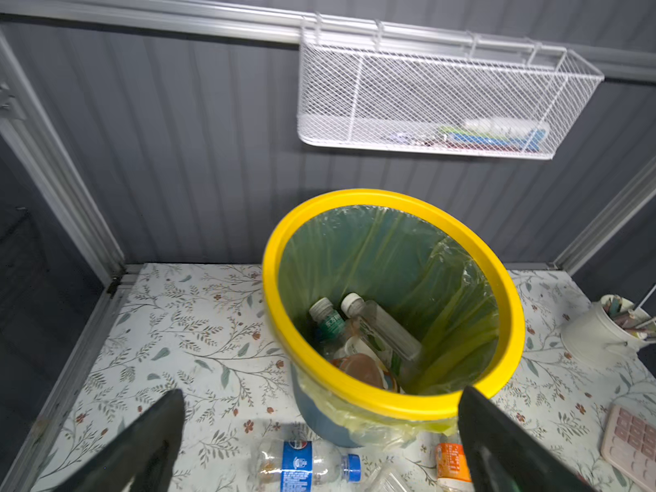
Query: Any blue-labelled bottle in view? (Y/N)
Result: Y.
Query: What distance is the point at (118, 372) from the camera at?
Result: 476 millimetres.
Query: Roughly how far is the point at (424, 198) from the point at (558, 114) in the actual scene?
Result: 270 millimetres.
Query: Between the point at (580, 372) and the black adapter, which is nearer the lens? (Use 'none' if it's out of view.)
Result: none
